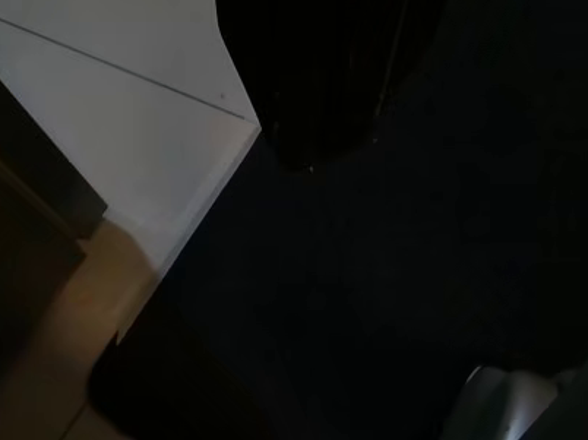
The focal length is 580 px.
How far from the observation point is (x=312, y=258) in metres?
0.664

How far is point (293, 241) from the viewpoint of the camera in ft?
2.220

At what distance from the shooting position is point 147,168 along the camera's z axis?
0.753 metres

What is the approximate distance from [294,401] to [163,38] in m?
0.564

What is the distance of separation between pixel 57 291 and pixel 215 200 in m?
0.218

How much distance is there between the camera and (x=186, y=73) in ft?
2.705

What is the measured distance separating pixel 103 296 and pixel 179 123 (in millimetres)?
259

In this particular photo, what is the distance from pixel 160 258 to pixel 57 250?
117 mm

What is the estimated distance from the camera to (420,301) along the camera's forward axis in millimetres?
629

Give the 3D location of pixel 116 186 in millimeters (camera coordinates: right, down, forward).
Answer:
(-232, -44, 744)

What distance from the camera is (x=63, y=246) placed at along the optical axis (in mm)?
646

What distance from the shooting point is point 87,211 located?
662 millimetres

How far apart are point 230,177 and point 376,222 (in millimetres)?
192

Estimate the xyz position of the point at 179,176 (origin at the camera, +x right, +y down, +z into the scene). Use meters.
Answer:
(-0.148, -0.056, 0.742)

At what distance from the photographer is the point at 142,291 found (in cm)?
66.3

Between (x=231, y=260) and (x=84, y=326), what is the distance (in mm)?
186

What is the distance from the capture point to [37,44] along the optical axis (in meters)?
0.877

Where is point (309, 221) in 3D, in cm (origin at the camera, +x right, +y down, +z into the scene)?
(1.7, 0.2, 68.7)
